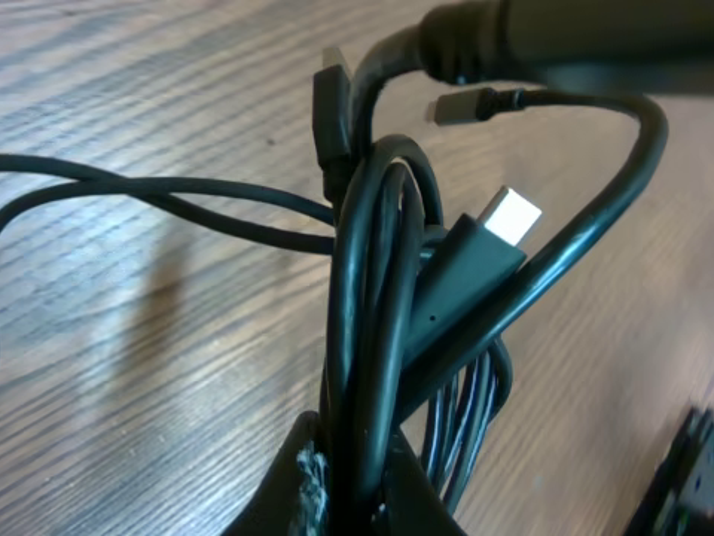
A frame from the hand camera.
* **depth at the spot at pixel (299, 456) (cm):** 7.3
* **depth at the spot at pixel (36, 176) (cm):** 20.3
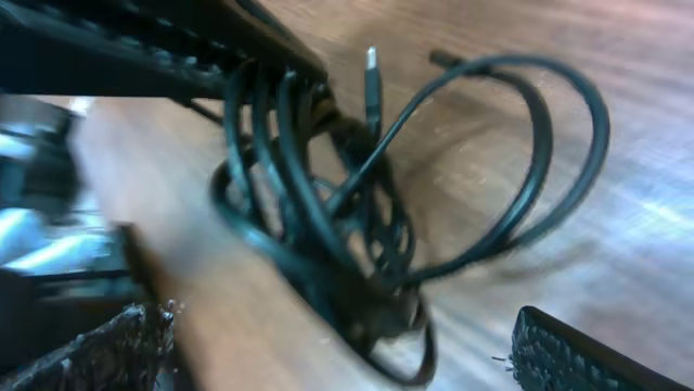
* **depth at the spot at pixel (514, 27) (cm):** 18.7
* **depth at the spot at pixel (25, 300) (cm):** 26.3
